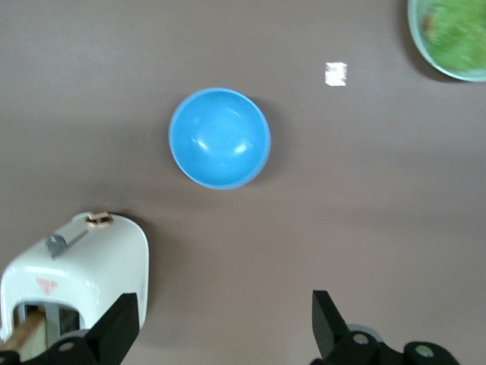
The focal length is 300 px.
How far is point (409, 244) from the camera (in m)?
0.483
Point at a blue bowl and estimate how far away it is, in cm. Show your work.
Location: (218, 129)
Edges: (168, 138), (269, 138)
Size in the image = 269 - 168 = 101 px
Real size ≈ 13.5 cm
Depth = focal length * real size / size in the image = 300 * 13.5 / 101 = 40.1 cm
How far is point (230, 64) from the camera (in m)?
0.420
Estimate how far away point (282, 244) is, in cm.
49.3
